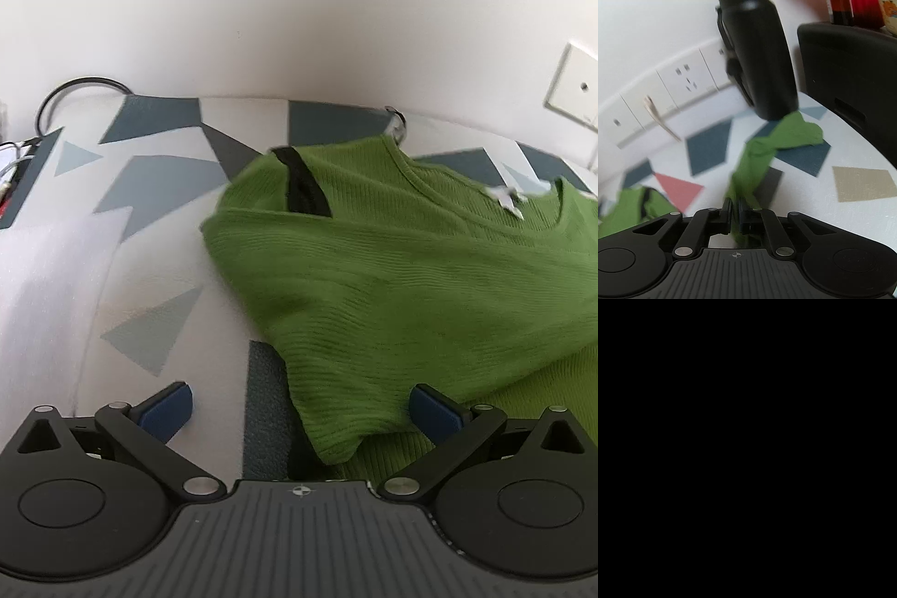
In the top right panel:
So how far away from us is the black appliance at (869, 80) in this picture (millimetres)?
approx. 173 mm

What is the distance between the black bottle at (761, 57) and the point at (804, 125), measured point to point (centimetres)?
approx. 11.6 cm

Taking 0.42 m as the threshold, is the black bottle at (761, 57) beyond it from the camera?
no

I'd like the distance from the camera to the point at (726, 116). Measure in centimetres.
approx. 34.8 cm

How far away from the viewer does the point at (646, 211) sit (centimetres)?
approx. 20.9 cm

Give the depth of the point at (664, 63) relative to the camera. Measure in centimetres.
approx. 25.1 cm

